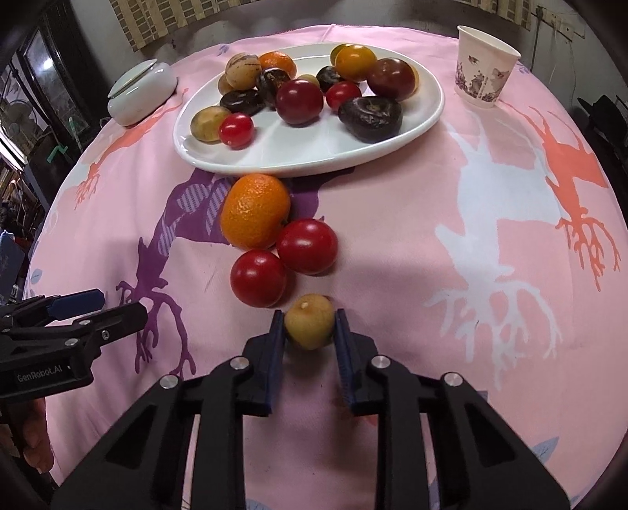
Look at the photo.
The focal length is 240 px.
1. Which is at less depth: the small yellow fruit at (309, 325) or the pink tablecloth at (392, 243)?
the small yellow fruit
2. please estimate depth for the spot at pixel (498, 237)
about 12.3 cm
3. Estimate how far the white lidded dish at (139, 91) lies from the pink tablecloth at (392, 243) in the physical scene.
about 42.3 cm
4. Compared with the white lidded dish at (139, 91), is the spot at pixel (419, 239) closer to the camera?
yes
